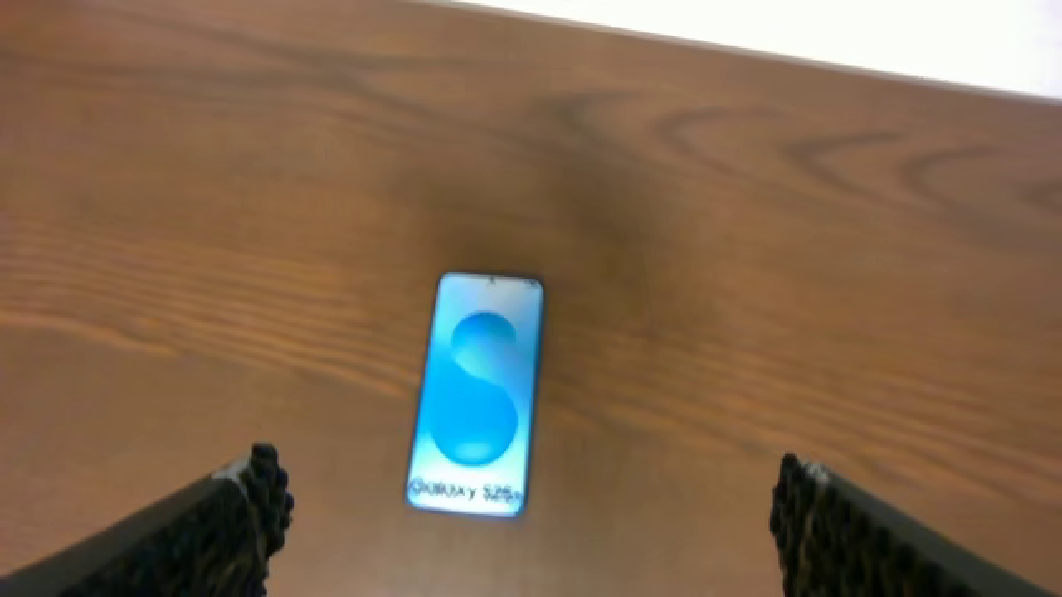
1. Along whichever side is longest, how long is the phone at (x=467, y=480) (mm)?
~156mm
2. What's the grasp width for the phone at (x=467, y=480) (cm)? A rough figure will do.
~7cm
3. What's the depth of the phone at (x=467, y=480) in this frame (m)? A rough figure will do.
~0.33m
